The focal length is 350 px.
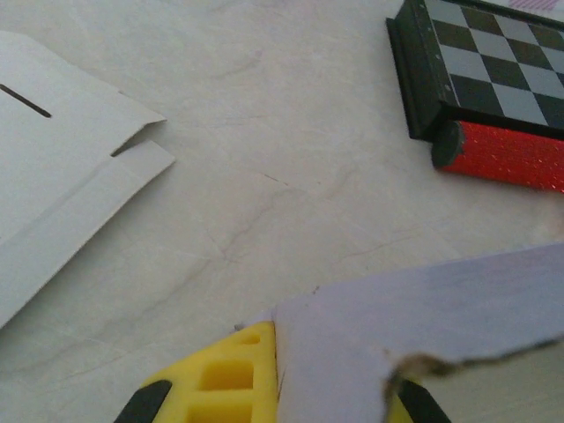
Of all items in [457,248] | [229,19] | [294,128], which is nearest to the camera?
[457,248]

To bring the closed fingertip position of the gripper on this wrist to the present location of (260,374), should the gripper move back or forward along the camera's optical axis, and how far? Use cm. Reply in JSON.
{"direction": "back", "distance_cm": 2.7}

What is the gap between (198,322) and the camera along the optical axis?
0.184 meters

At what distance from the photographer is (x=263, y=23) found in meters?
0.334

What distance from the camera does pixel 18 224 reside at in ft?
0.568

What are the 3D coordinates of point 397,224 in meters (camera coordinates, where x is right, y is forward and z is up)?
(0.085, 0.245, -0.008)

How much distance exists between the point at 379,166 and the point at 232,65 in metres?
0.150

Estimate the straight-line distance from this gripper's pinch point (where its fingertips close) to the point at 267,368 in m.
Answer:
0.026

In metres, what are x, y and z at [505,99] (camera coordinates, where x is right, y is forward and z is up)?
(0.188, 0.281, 0.093)

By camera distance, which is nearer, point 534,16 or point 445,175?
point 445,175

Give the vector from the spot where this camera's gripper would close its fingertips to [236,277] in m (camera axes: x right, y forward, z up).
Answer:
(-0.024, 0.109, -0.002)

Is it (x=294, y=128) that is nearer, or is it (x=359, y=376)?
(x=359, y=376)

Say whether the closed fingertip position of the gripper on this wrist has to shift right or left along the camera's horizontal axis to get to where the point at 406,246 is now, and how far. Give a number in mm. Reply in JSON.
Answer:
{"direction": "right", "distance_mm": 88}

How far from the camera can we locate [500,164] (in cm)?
26.1

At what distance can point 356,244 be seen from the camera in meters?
0.230

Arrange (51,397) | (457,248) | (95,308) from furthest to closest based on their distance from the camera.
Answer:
(457,248) → (95,308) → (51,397)

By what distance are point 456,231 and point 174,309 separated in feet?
0.664

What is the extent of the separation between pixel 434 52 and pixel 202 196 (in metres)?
0.237

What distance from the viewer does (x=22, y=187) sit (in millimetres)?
182

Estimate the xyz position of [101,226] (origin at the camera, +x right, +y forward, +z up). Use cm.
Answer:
(-9.5, 18.6, -0.8)

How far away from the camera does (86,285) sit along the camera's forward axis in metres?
0.182

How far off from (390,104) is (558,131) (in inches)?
5.23

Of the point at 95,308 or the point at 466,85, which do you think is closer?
the point at 95,308

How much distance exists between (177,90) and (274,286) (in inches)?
6.66

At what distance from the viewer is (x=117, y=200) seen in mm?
195

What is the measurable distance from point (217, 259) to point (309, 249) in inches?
2.30

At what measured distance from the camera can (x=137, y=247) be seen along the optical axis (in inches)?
7.80
